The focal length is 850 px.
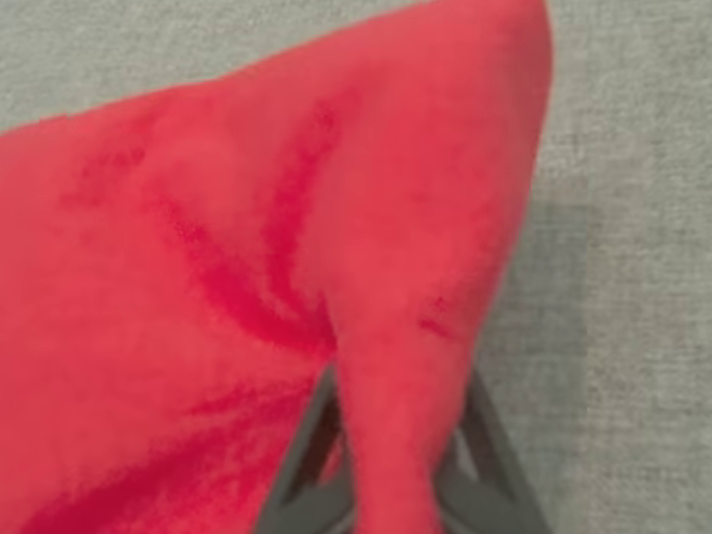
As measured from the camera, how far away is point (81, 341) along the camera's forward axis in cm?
13.2

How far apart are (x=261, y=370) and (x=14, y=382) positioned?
0.041 m

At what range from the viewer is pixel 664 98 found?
0.503ft

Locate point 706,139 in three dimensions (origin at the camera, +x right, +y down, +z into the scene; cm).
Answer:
(6.0, -2.2, 14.5)

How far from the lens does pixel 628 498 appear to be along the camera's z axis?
0.112 meters

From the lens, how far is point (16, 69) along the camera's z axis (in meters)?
0.243

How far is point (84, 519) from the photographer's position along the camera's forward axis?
0.115 meters

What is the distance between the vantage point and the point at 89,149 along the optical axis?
6.16 inches

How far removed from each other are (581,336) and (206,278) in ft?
0.193

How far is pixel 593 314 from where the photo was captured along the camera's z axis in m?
0.130

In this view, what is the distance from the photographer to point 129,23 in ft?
0.780

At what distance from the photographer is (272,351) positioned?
121 millimetres

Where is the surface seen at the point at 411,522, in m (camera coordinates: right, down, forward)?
(0.005, 0.023, 0.073)

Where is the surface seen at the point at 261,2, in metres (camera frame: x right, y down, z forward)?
(-0.024, -0.068, 0.220)
